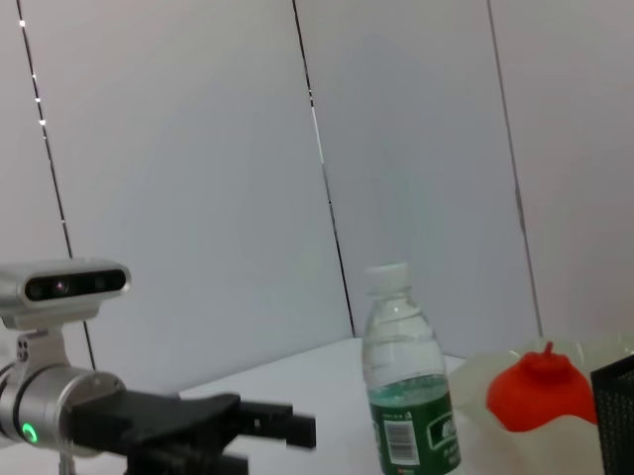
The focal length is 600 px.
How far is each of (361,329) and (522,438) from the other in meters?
0.568

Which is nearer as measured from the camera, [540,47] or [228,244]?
[540,47]

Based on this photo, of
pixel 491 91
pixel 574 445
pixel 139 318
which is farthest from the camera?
pixel 139 318

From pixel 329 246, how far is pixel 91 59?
1.464 ft

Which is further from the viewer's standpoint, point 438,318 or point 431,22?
point 438,318

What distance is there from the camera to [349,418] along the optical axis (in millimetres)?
637

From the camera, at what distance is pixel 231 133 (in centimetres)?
91.6

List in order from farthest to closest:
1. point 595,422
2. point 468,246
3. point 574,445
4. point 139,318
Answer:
point 139,318
point 468,246
point 595,422
point 574,445

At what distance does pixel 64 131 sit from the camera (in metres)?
0.812

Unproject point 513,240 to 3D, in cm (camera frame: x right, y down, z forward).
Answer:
(21.0, 0.2, 66.4)

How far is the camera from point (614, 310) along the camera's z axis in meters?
0.570

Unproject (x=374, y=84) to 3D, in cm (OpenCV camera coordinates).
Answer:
(7.1, -21.4, 83.2)

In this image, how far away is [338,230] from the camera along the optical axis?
3.231 feet

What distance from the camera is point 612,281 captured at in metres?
0.567

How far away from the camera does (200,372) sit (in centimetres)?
88.4

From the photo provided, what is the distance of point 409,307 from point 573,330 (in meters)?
0.267

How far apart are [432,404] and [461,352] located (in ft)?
1.218

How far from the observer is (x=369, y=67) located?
0.836m

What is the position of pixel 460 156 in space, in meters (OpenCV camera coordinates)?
(0.162, -0.097, 0.712)

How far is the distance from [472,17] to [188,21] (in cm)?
43.9

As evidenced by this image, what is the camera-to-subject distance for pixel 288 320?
0.949 metres

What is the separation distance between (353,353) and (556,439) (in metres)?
0.494
